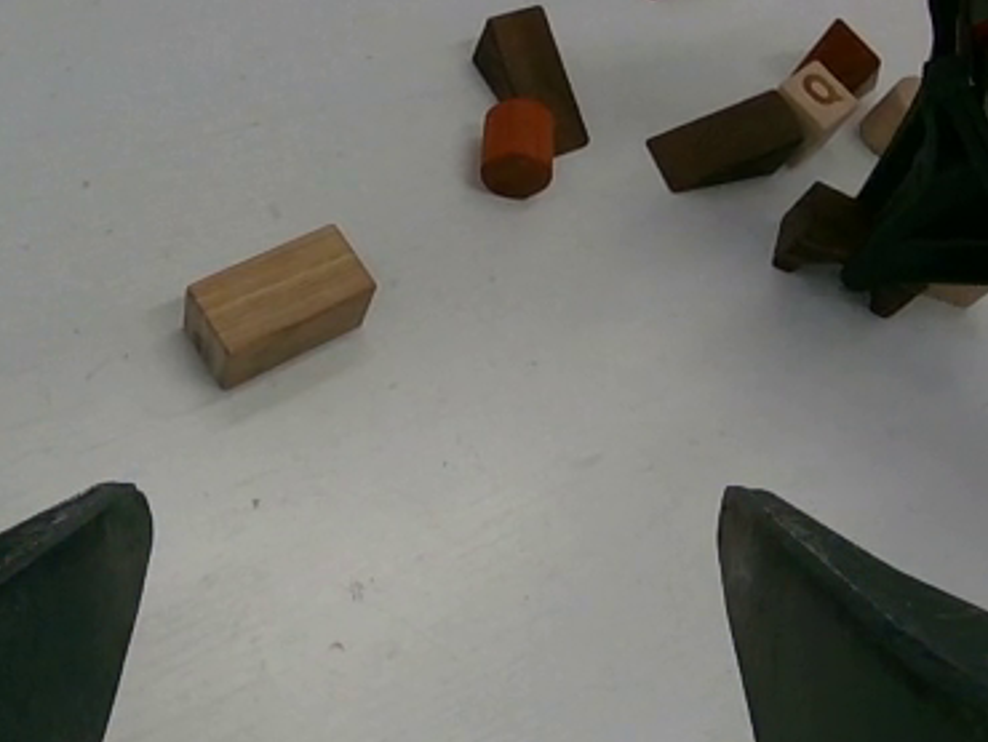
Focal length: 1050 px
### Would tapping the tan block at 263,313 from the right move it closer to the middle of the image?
no

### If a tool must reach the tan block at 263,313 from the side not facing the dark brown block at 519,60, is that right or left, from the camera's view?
left

